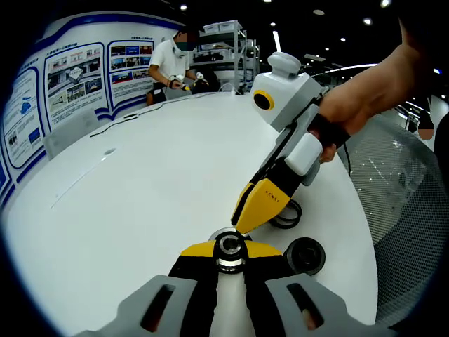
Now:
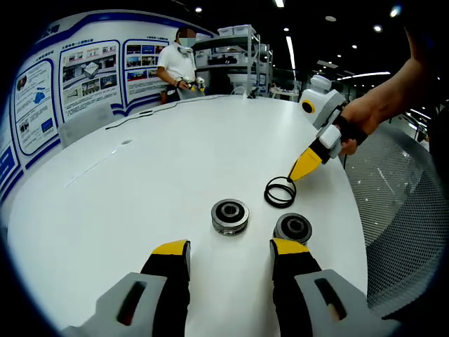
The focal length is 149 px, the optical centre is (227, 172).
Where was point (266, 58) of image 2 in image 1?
[252, 54]
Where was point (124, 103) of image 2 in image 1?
[110, 107]
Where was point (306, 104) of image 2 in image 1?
moved
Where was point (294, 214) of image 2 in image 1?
[304, 239]
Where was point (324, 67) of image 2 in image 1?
[311, 60]
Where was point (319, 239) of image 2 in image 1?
[330, 260]
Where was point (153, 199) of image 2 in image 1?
[139, 226]
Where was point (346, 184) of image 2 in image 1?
[352, 190]
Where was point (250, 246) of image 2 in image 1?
hidden
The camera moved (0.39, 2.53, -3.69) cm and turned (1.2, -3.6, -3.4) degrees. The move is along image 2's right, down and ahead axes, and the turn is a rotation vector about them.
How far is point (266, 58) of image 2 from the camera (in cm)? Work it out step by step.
Same point in image 1: (252, 54)
Lens distortion: too large to triangulate
Depth by eye ~ 267.1 cm
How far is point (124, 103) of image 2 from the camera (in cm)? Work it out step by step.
Same point in image 1: (110, 107)
Lens distortion: too large to triangulate
Depth by eye ~ 165.9 cm
